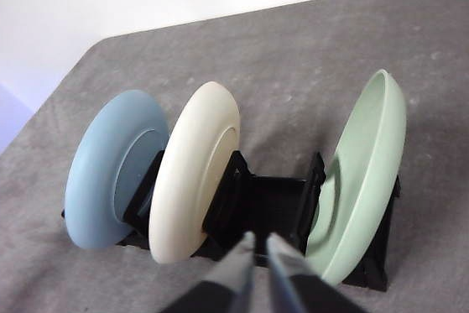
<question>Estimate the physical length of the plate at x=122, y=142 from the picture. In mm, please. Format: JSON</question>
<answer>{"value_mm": 186}</answer>
